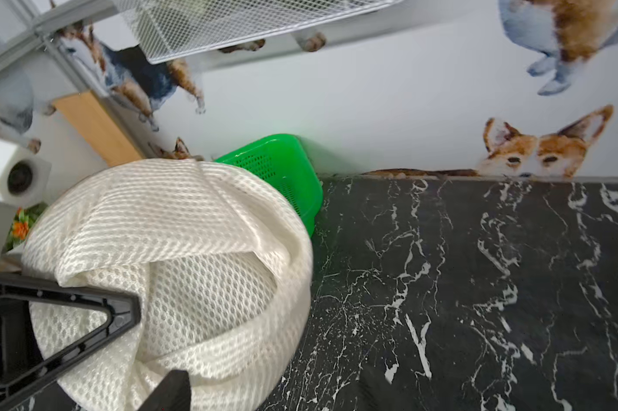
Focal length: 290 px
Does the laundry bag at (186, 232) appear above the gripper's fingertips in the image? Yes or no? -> Yes
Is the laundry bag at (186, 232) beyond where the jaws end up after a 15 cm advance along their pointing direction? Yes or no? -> No
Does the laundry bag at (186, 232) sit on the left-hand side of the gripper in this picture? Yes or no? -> Yes
